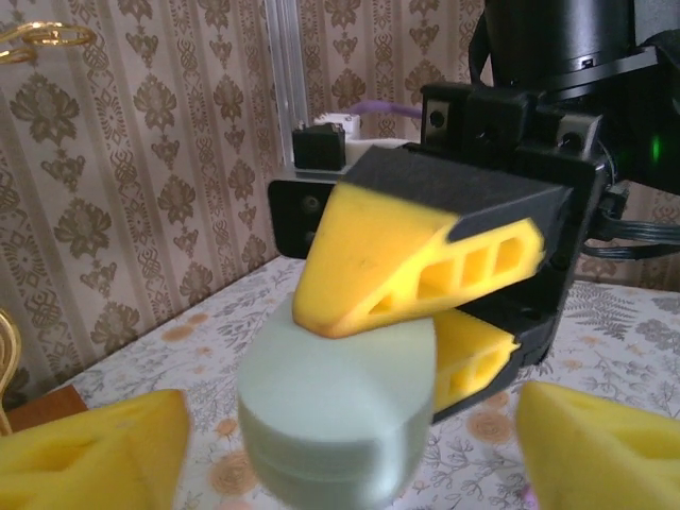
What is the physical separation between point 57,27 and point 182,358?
36.1 cm

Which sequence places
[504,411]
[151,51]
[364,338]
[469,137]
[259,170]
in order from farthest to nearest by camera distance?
1. [259,170]
2. [151,51]
3. [504,411]
4. [469,137]
5. [364,338]

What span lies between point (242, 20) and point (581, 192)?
71.6 cm

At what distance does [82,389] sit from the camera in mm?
456

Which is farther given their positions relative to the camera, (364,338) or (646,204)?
(646,204)

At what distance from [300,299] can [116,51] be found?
55.8cm

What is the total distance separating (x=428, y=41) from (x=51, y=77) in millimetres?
517

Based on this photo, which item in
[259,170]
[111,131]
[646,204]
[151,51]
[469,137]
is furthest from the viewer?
[259,170]

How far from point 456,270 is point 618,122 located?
0.134m

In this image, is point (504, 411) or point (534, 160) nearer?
point (534, 160)

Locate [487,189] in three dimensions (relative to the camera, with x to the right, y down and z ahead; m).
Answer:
(0.034, -0.016, 0.098)

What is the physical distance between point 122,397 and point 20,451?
435 mm

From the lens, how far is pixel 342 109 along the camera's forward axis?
0.760 metres

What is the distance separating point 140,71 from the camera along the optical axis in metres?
0.535

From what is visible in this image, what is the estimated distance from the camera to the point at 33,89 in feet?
1.423

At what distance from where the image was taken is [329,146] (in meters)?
0.176

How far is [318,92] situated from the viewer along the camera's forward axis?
2.530 ft

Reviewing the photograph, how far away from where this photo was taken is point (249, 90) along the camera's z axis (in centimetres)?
71.3

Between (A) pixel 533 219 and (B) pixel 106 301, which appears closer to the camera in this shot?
(A) pixel 533 219

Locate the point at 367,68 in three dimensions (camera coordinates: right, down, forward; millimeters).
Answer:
(40, -323, 711)

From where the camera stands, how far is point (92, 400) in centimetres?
43.9

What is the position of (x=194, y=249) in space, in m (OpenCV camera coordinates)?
(-0.232, -0.010, 0.644)

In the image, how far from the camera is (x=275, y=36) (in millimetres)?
740
